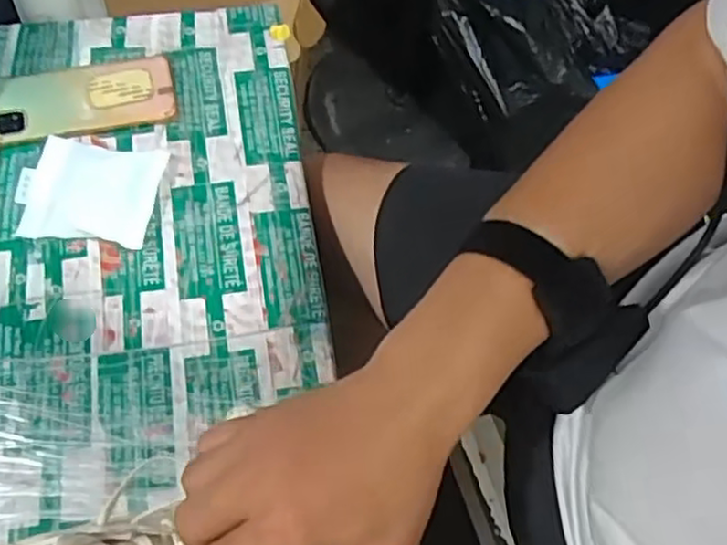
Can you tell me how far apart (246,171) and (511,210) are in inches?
12.52

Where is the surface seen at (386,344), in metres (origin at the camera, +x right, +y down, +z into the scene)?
(0.012, 0.038, 0.375)

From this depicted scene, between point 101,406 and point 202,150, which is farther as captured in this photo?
point 202,150

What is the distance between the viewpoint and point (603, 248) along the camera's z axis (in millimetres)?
362

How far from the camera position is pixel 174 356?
1.802 feet

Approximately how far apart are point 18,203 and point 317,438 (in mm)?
396

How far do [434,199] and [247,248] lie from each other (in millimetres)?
175

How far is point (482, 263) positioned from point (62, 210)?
0.372 metres

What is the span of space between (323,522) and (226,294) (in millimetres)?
278

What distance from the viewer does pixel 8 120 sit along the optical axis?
2.042 feet

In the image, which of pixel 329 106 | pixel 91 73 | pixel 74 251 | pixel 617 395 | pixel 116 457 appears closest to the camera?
pixel 617 395

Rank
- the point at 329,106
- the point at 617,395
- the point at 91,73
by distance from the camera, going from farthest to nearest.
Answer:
the point at 329,106 > the point at 91,73 > the point at 617,395

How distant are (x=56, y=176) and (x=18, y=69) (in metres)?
0.161

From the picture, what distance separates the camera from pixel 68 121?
2.068ft

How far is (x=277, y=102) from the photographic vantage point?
668mm

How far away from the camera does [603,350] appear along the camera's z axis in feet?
1.286

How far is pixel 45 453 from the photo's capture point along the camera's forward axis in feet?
1.673

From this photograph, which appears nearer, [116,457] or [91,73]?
[116,457]

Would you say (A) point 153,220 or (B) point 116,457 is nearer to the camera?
(B) point 116,457

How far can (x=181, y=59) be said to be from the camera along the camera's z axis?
2.244ft

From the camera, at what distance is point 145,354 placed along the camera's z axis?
1.796ft

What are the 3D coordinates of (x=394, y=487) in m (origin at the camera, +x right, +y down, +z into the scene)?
(0.015, 0.104, 0.344)

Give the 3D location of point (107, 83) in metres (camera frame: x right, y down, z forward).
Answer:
(-0.235, -0.174, 0.650)
